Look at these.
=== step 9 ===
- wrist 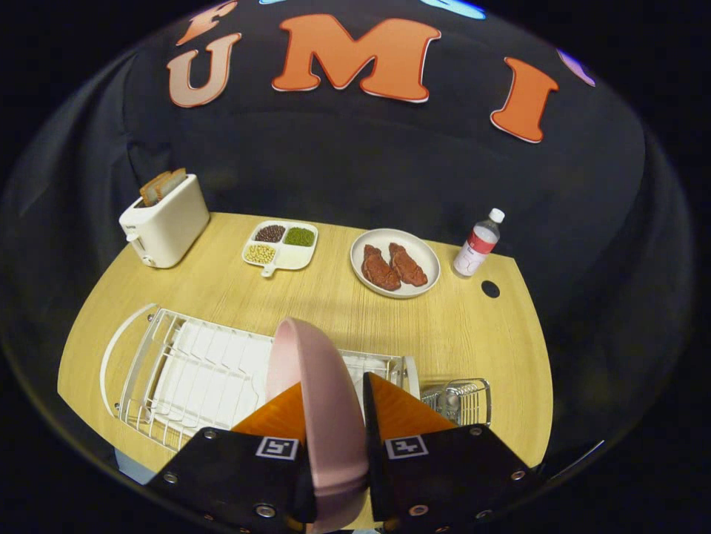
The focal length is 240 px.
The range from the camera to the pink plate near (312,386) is 4 inches.
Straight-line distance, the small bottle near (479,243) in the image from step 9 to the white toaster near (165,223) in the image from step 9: 24 inches.
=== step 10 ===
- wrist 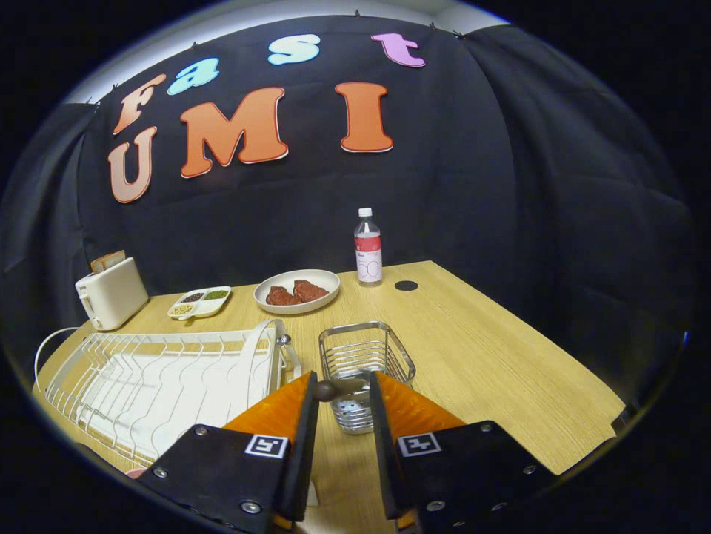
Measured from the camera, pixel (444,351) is 11 inches away.
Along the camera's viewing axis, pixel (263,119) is 20 inches out.
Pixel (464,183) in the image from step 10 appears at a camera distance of 26 inches.
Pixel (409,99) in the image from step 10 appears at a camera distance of 22 inches.
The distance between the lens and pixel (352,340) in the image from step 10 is 13 inches.
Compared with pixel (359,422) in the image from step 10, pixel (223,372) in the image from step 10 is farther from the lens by 4 inches.
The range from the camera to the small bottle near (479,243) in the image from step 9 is 17 inches.
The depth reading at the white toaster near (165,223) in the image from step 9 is 14 inches.
